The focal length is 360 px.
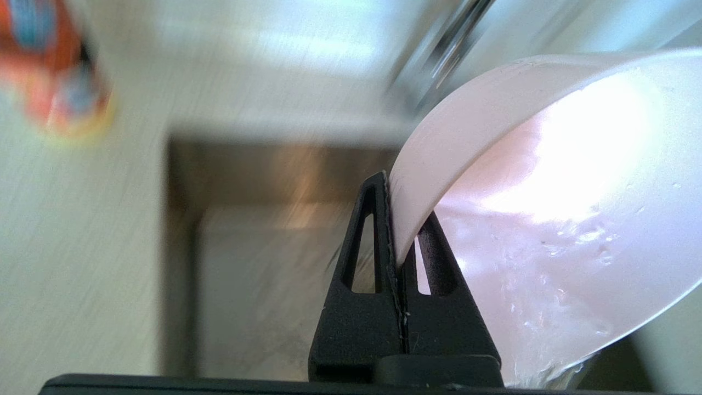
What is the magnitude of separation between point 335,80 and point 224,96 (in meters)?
0.151

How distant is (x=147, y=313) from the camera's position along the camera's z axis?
0.262 m

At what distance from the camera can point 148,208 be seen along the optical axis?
29.7 cm

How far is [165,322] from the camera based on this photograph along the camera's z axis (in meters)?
0.269

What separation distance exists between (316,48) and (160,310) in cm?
34.7

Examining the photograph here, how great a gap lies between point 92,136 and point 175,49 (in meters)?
0.141

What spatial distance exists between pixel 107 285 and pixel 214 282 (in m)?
0.250

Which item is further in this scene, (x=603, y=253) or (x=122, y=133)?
(x=122, y=133)

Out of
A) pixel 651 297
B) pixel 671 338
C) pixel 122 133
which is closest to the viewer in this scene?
pixel 651 297

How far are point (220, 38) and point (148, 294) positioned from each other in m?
0.292

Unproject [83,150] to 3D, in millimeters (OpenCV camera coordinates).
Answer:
(-227, -43, 299)

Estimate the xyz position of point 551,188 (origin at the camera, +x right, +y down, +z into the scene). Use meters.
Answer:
(0.089, -0.006, 0.158)

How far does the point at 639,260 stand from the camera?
0.151m

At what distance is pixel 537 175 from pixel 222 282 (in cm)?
45.9

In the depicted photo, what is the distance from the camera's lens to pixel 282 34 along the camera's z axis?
432mm

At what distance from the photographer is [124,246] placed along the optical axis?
27.8 centimetres

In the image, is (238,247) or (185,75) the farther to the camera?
(238,247)

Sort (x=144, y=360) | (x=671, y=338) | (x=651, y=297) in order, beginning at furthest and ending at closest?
(x=671, y=338) > (x=144, y=360) > (x=651, y=297)

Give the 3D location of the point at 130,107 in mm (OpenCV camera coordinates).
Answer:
(-211, -90, 338)

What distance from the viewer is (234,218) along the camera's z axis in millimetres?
523

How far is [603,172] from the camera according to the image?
14.8cm

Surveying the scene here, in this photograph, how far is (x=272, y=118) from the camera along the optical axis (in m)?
0.404

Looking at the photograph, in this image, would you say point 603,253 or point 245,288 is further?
point 245,288
